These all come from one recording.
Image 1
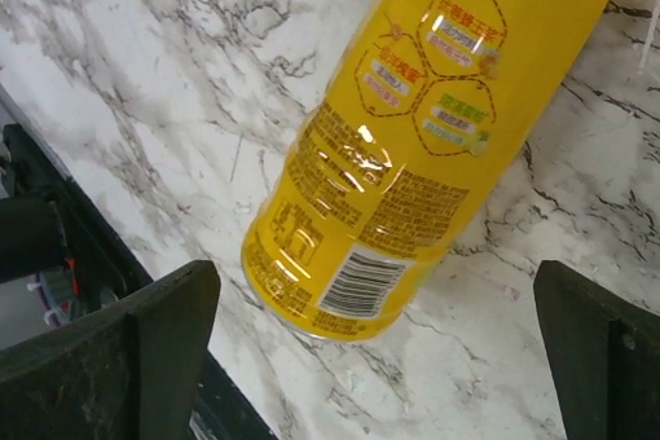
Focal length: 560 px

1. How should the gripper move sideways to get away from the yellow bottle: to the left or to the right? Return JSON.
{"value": "left"}
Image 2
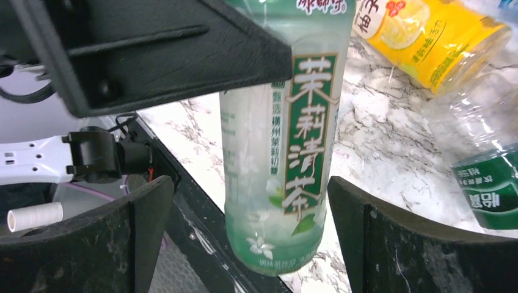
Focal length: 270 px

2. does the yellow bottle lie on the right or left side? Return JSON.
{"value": "right"}
